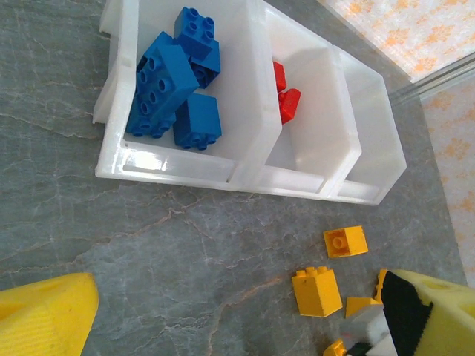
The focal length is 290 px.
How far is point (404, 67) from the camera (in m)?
0.748
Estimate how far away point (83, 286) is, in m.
0.089
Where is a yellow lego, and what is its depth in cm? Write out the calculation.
Pixel: (315, 287)
Edge pixels: (296, 297), (337, 286)
Size in pixels = √((337 − 296)² + (297 − 286)²) = 42 px
Physical size ≈ 4.3 cm
Distance = focal length × physical size ÷ size in pixels = 290 × 4.3 ÷ 42 = 29.7 cm
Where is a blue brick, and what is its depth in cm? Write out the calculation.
Pixel: (197, 127)
Edge pixels: (197, 94), (197, 148)
Size in pixels = 148 − 94 = 54 px
Physical size ≈ 4.9 cm
Distance = focal length × physical size ÷ size in pixels = 290 × 4.9 ÷ 54 = 26.3 cm
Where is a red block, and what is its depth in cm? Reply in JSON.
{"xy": [289, 99], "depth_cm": 34.1}
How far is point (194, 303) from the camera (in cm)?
23.8
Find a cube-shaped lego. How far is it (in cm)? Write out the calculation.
Pixel: (346, 241)
Edge pixels: (326, 246), (365, 238)
Size in pixels = √((365 − 326)² + (246 − 238)²) = 40 px
Physical size ≈ 4.7 cm
Distance = focal length × physical size ÷ size in pixels = 290 × 4.7 ÷ 40 = 34.1 cm
